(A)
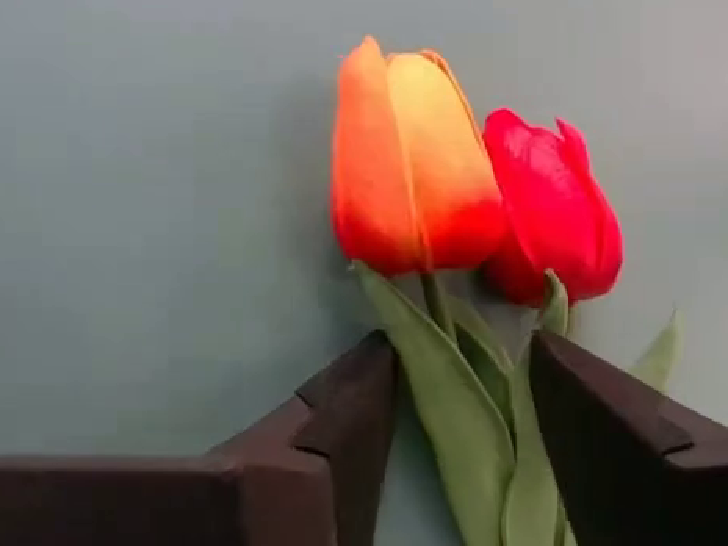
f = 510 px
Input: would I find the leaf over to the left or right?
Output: right
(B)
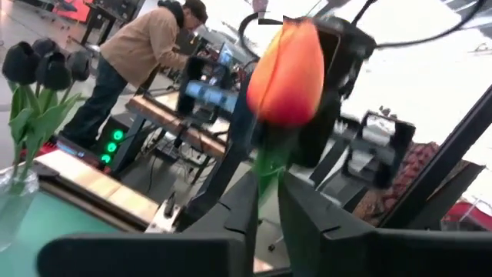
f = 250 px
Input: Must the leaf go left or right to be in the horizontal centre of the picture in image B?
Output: right
